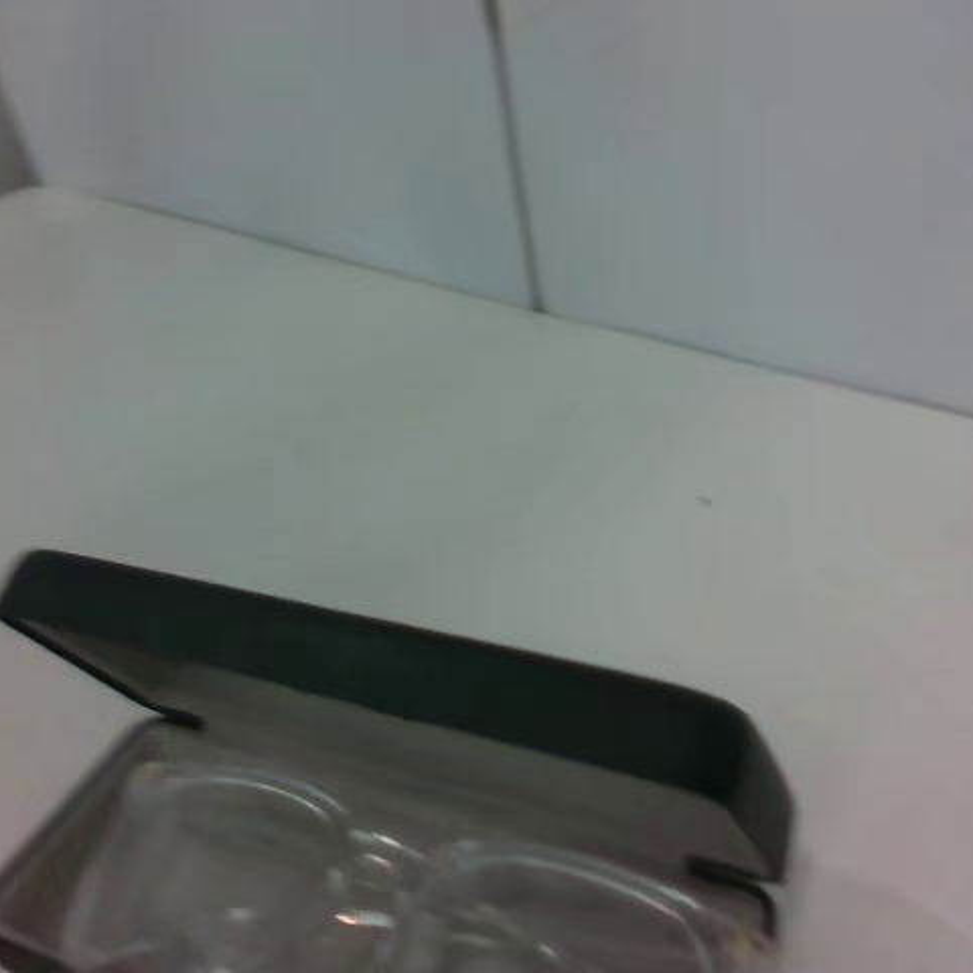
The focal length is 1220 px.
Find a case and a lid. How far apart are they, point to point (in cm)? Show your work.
Case: at (355, 795), depth ≈ 27.9 cm
Lid: at (167, 639), depth ≈ 23.7 cm
Difference in the image plane ≈ 5.3 cm
Depth difference = 27.9 − 23.7 = 4.2 cm
Total distance = √(difference in the image plane² + depth difference²) = √(5.3² + 4.2²) = 6.8 cm
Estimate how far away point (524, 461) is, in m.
0.40
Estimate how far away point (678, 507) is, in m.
0.37
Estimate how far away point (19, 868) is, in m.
0.28
